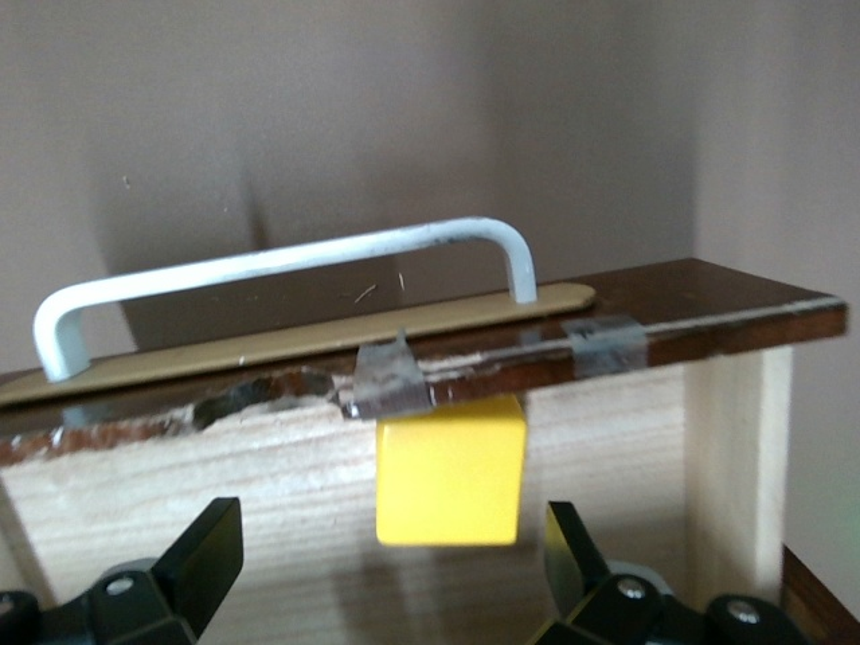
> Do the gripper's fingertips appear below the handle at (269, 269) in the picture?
yes
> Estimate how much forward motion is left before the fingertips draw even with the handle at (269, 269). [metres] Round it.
around 0.01 m
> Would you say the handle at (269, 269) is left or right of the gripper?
left
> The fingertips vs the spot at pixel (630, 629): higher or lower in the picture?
higher
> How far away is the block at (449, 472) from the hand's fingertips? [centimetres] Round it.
around 2 cm
